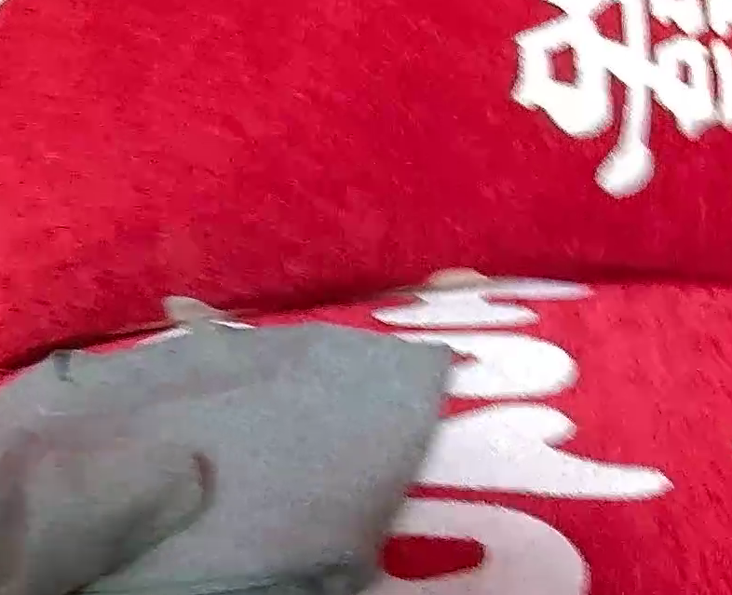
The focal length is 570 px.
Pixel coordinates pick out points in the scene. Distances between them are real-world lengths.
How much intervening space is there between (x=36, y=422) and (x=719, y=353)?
17.36 inches

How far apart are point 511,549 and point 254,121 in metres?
0.28

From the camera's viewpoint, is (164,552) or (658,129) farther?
(658,129)

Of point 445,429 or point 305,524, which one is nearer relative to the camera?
point 305,524

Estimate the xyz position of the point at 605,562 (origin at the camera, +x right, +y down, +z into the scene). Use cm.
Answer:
(8.9, 9.6, 18.3)

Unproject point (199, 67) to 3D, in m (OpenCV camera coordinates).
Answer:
(-0.107, -0.152, 0.338)

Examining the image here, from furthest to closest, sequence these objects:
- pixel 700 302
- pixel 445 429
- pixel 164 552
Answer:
pixel 700 302
pixel 445 429
pixel 164 552

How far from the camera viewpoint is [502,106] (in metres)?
0.32

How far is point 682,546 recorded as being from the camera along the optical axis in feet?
0.59

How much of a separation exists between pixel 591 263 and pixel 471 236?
0.270ft

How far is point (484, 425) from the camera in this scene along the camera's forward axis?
0.27 metres

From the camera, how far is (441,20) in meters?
0.31

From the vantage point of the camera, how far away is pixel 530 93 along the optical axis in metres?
0.31

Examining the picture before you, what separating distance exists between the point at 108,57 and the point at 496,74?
254 mm

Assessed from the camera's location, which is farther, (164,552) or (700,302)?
(700,302)

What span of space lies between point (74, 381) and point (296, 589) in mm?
281

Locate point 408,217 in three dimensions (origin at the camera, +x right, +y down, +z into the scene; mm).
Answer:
(25, -50, 351)

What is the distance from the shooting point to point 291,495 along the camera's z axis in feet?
0.77

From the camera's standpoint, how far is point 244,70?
334 mm

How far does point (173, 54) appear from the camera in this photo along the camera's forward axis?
339 mm

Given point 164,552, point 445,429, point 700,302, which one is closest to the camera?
point 164,552

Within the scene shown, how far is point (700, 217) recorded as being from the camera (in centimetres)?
32.0

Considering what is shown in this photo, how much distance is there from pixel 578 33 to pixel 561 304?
0.17 metres
